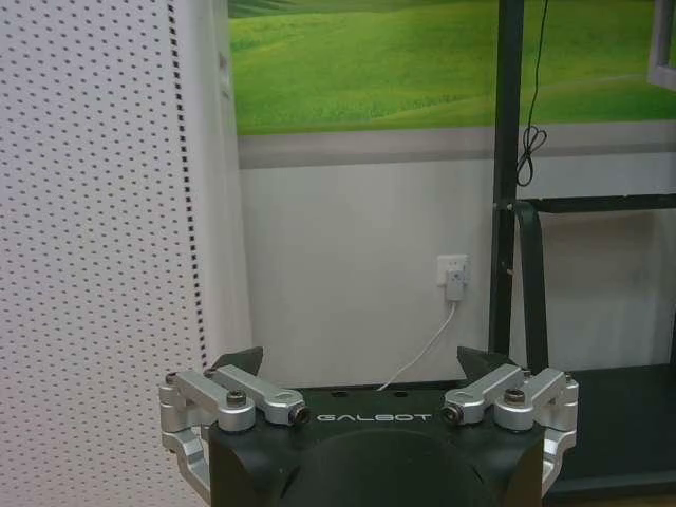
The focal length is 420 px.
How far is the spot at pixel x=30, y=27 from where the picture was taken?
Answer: 538 mm
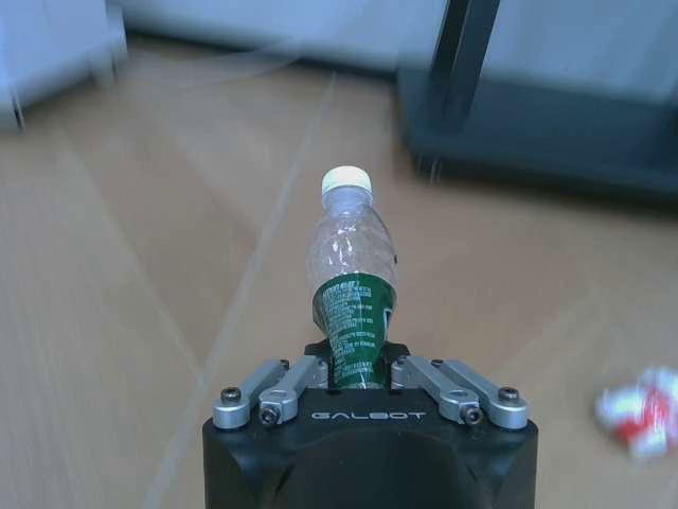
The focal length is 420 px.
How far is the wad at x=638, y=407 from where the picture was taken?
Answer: 313 mm
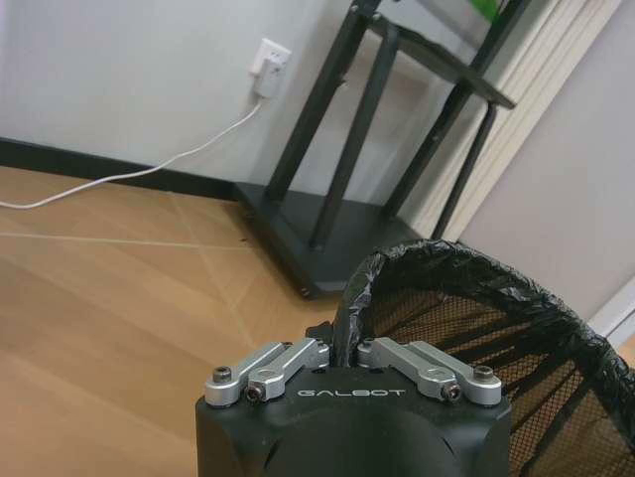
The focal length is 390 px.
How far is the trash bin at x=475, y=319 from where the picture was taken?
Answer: 275 mm
